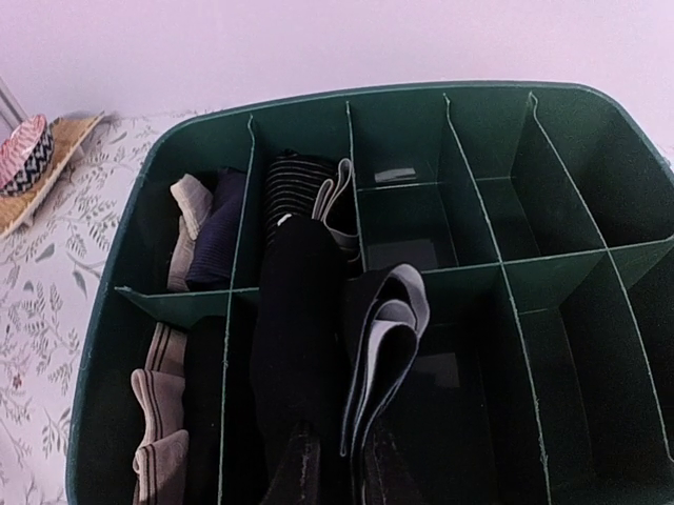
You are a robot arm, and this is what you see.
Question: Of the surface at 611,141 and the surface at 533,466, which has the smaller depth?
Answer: the surface at 533,466

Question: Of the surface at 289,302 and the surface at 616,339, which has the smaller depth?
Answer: the surface at 289,302

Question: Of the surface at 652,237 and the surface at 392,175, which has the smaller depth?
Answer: the surface at 652,237

